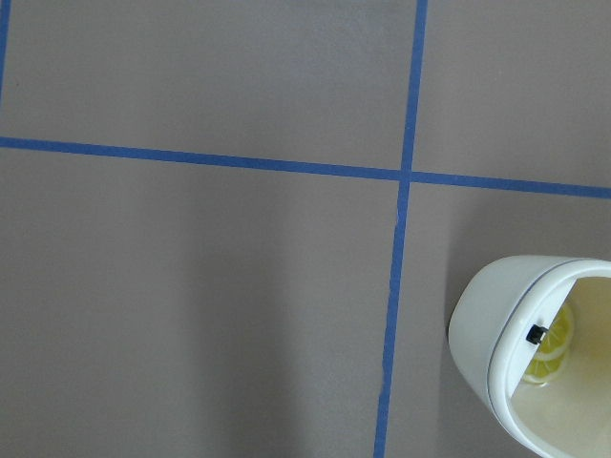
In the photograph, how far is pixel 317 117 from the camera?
1.365 ft

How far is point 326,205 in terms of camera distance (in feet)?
1.36

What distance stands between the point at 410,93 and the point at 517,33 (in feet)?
0.37

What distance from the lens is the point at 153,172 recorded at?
42.2 centimetres

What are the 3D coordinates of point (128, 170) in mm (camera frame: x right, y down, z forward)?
(-171, -55, 423)

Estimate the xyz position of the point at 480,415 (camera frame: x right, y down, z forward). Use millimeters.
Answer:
(162, 175, 411)

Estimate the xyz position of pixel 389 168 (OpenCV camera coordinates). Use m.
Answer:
(0.078, -0.055, 0.414)

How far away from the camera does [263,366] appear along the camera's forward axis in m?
0.42

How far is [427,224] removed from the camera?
412mm

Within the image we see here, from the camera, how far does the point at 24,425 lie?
0.43 meters

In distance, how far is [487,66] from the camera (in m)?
0.41

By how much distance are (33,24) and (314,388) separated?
444 mm

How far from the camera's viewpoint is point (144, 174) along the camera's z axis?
423 millimetres

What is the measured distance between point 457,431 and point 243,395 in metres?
0.20

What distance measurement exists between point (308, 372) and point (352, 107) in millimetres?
254

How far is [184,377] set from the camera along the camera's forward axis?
0.42m

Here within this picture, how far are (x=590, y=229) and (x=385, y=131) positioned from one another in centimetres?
21.0

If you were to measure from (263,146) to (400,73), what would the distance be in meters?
0.15
